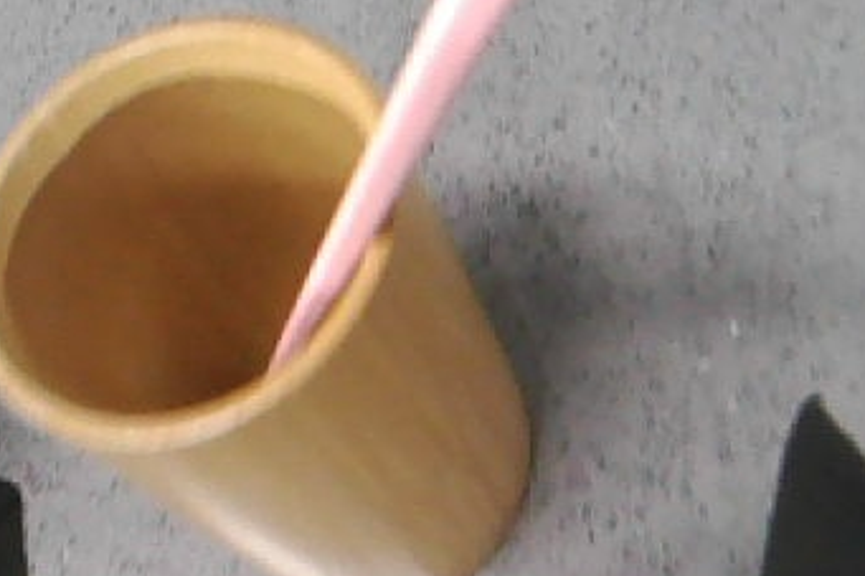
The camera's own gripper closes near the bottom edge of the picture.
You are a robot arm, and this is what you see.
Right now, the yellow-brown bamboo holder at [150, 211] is 155 mm from the gripper tips.
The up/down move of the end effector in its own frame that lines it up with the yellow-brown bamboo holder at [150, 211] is 21 mm down.
